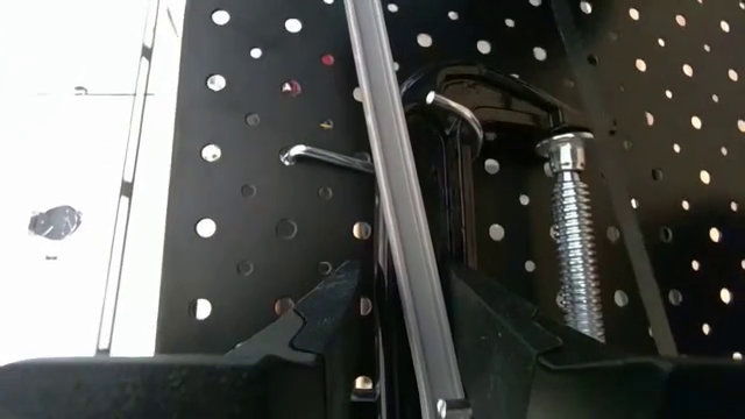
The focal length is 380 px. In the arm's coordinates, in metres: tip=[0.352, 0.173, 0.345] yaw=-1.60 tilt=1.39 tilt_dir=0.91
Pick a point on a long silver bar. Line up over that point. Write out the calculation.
Long silver bar: at (390, 198)
Going straight down, the gripper lands at: (410, 278)
Error right in the image ≈ 0.010 m, after correcting for the viewing angle (in raw pixels, the point is left of the landing spot)
Error up in the image ≈ 0.020 m
Image right, in the arm's axes = (cos(yaw), sin(yaw)) = (cos(-1.60), sin(-1.60)) = (-0.029, -1.000)
Image up, in the arm's axes = (-sin(yaw), cos(yaw)) = (1.000, -0.029)
Move = error right × image right + error up × image up = 0.010 × (-0.029, -1.000) + 0.020 × (1.000, -0.029) = (0.020, -0.011) m
New position = tip + move = (0.352, 0.173) + (0.020, -0.011) = (0.372, 0.162) m
Length of the move = √(0.020² + (-0.011)²) = 0.023 m
Lined up to begin with (within 0.02 m)? 0.023 ≥ 0.02, so no
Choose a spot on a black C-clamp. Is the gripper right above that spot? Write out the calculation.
Black C-clamp: at (496, 96)
Going straight down, the gripper lands at: (410, 278)
Error right in the image ≈ -0.001 m
Error up in the image ≈ 0.065 m
Image right, in the arm's axes = (cos(yaw), sin(yaw)) = (cos(-1.60), sin(-1.60)) = (-0.029, -1.000)
Image up, in the arm's axes = (-sin(yaw), cos(yaw)) = (1.000, -0.029)
Move = error right × image right + error up × image up = -0.001 × (-0.029, -1.000) + 0.065 × (1.000, -0.029) = (0.065, -0.001) m
New position = tip + move = (0.352, 0.173) + (0.065, -0.001) = (0.417, 0.172) m
Length of the move = √(0.065² + (-0.001)²) = 0.065 m
Lined up (within 0.02 m)? 0.065 ≥ 0.02, so no
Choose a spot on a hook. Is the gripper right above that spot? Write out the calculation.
Hook: at (327, 157)
Going straight down, the gripper lands at: (410, 278)
Error right in the image ≈ -0.013 m
Error up in the image ≈ 0.042 m
Image right, in the arm's axes = (cos(yaw), sin(yaw)) = (cos(-1.60), sin(-1.60)) = (-0.029, -1.000)
Image up, in the arm's axes = (-sin(yaw), cos(yaw)) = (1.000, -0.029)
Move = error right × image right + error up × image up = -0.013 × (-0.029, -1.000) + 0.042 × (1.000, -0.029) = (0.042, 0.012) m
New position = tip + move = (0.352, 0.173) + (0.042, 0.012) = (0.394, 0.185) m
Length of the move = √(0.042² + 0.012²) = 0.044 m
Lined up (within 0.02 m)? 0.044 ≥ 0.02, so no
